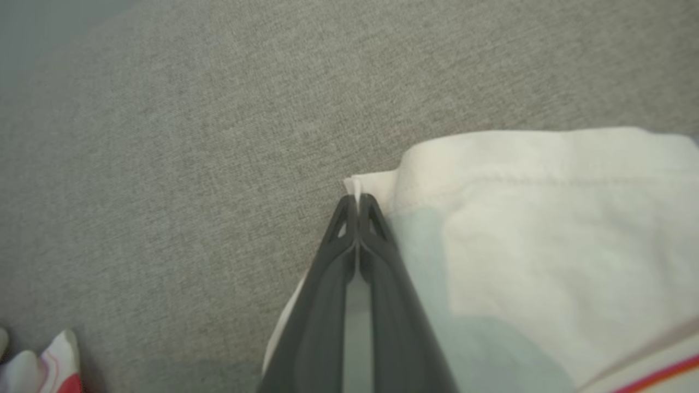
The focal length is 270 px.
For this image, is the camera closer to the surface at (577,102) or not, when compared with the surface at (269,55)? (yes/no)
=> Yes
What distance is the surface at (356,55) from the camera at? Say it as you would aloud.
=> Four inches
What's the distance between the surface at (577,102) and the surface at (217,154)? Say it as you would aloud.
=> Five inches
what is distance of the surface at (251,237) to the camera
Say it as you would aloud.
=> Four inches
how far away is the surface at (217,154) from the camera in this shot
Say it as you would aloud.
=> Four inches
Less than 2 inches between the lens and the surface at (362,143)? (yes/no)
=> No
